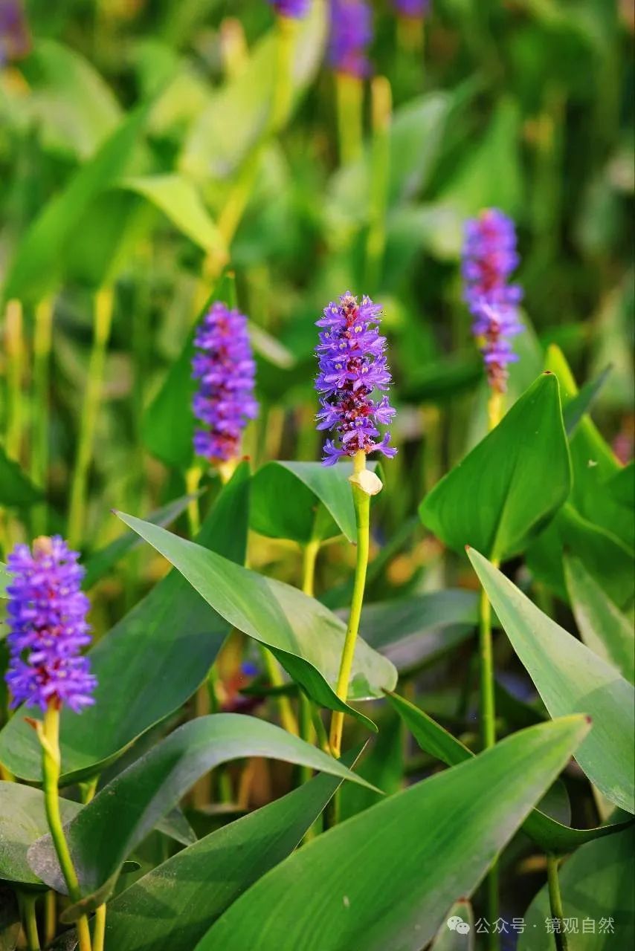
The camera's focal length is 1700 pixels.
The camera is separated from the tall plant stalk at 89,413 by 123 centimeters.
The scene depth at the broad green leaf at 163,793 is 70 centimeters.
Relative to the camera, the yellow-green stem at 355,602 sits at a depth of 76 centimeters.
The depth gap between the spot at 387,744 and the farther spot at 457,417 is 66 centimeters.
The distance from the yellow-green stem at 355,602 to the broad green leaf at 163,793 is 12 centimeters.
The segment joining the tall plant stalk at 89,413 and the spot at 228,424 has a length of 37 centimeters.
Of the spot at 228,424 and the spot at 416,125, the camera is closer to the spot at 228,424.
